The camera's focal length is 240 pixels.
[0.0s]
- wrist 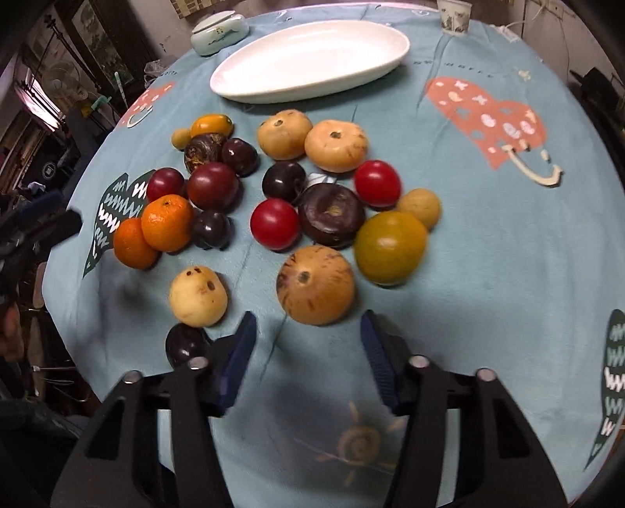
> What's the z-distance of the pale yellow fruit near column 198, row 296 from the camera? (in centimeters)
13
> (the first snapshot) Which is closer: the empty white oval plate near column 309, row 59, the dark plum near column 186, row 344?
dark plum
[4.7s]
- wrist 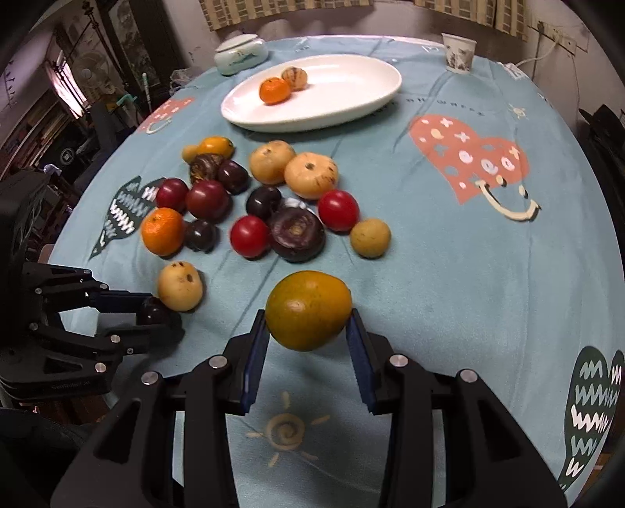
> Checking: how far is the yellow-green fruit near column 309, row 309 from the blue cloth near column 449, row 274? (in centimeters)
12
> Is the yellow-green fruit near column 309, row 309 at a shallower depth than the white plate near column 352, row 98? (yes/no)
yes
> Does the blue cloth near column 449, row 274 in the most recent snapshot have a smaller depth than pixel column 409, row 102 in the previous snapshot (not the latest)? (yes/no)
yes
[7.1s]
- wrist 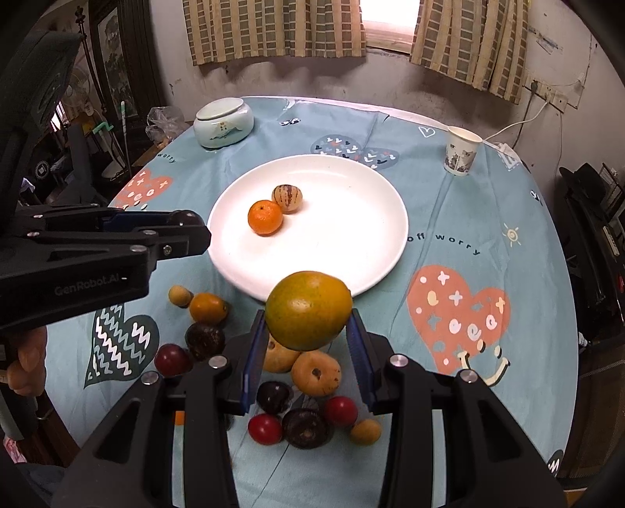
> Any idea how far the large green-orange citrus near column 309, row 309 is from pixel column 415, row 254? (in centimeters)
23
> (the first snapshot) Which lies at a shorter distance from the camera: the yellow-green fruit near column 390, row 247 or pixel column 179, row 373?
pixel column 179, row 373
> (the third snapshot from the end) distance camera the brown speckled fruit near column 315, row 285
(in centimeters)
11
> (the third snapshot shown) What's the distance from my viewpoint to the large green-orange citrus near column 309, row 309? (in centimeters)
10
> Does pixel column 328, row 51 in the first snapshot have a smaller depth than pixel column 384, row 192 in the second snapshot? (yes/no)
no
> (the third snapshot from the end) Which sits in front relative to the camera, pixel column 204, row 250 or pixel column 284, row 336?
pixel column 284, row 336
